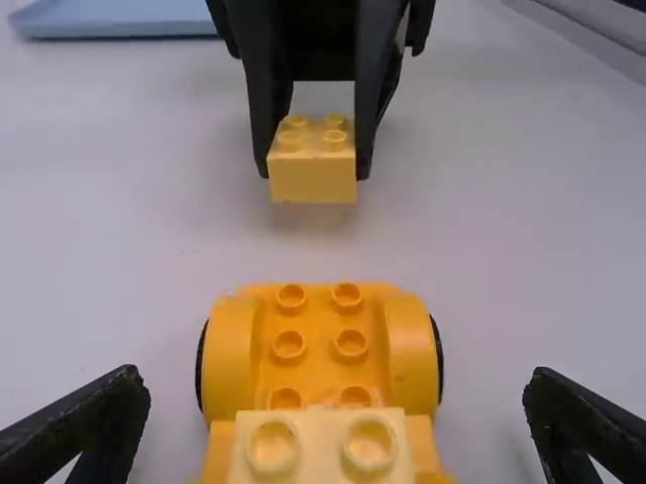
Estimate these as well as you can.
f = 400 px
Question: Compute the up-down displacement of the yellow block at [310, 156] from the gripper's pointing axis in the end effector's frame. In cm, please. Say it as you would aloud.
Answer: Four centimetres up

Question: Along the gripper's pointing direction, would the yellow block at [310, 156] lie beyond a 3 centimetres advance? Reply YES or NO.
Answer: YES

